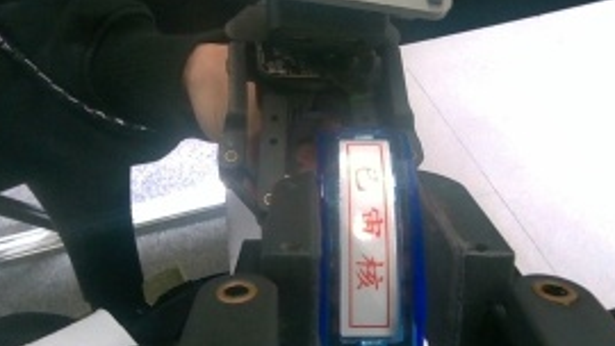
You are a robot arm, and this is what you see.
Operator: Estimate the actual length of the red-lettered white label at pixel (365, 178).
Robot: about 3.4 cm
